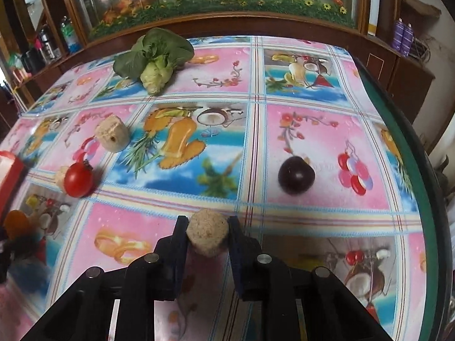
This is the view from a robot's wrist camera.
Q1. How wide should I open the fingers to get around the round beige ball near x=209, y=235? Give it in inches. Return JSON.
A1. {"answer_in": 0.9}

Q2. What is the distance between the camera and the dark grape near x=296, y=180? Give it in inches. Return JSON.
A2. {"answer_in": 4.9}

Q3. Which is closest to the camera between the round beige ball near x=209, y=235 and the beige cylinder near x=111, y=134? Return JSON.
A3. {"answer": "round beige ball"}

Q4. Which of these is closer to the viewer: the bok choy near x=153, y=58 or the red tomato near x=79, y=180? Return JSON.
A4. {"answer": "red tomato"}

